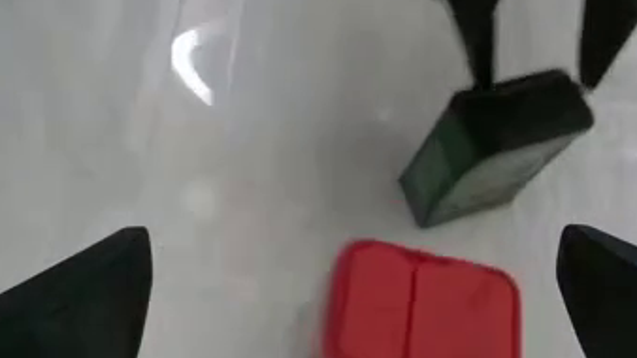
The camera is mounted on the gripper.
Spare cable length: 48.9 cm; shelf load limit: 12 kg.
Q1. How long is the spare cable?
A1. 48.9 cm

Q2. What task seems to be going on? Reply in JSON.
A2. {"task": "gripping or moving a small dark green box"}

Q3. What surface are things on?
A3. They are on a shiny, whitish-grey surface.

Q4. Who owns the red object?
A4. The photo doesn't show who owns the red object, so I can't tell.

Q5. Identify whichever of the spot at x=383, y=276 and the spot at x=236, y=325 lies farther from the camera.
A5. the spot at x=236, y=325

